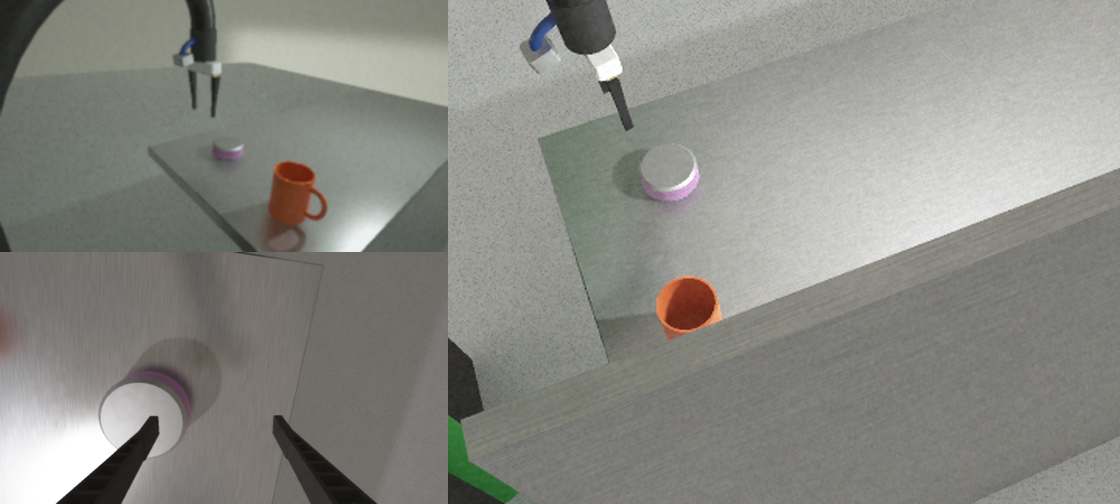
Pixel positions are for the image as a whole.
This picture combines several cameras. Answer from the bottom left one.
In gripper-forward terms, how far away is the can from the tips (cm)? 7.2 cm
Estimate how far the can sits to the left or right of the gripper tips. In cm, please. 7.0 cm left
